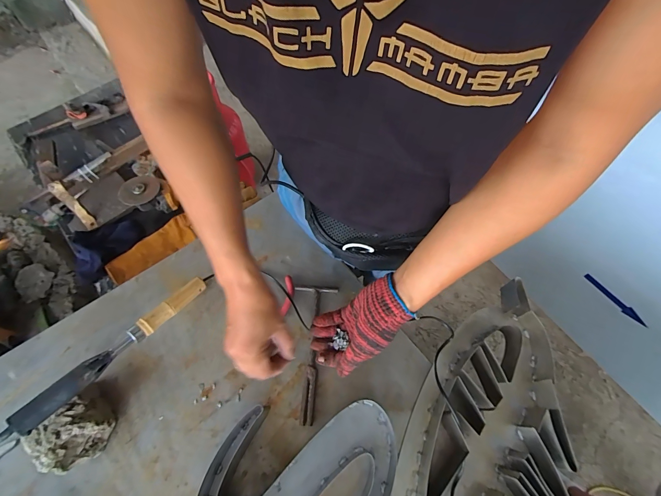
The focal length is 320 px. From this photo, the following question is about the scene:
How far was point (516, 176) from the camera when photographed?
30.4cm

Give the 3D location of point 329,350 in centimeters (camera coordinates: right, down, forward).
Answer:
(-0.1, 15.3, 47.9)

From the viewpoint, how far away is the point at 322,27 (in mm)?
208

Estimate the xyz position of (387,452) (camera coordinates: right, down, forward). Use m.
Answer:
(0.084, 0.305, 0.479)

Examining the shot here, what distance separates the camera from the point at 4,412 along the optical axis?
19.56 inches

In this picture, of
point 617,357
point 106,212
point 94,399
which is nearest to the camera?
point 94,399

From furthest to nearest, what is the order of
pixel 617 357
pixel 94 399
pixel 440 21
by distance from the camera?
pixel 617 357 → pixel 94 399 → pixel 440 21

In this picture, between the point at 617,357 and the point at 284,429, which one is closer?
the point at 284,429

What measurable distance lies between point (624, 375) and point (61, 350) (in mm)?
1602

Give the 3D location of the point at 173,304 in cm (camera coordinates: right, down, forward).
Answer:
(-26.3, 9.4, 53.8)

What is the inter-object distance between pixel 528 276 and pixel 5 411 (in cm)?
150.5

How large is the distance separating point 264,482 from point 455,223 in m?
0.447

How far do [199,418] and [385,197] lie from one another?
1.441 feet

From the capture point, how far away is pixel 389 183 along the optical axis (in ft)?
1.124

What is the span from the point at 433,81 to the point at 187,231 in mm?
755

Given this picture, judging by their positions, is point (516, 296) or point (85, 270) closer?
point (516, 296)

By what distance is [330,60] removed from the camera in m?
0.224

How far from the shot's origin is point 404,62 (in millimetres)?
217

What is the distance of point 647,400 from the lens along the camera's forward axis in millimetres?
1116

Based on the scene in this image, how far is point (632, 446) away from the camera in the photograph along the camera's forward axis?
1134 mm

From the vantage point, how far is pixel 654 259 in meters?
0.986

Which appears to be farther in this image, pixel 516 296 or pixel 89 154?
pixel 89 154

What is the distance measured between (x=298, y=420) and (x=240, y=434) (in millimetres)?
90
